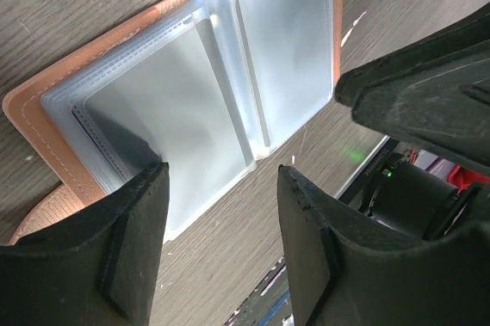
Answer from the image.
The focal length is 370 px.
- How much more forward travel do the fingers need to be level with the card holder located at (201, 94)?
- That'd be 2.4 centimeters.
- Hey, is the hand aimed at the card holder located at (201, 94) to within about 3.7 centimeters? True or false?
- true
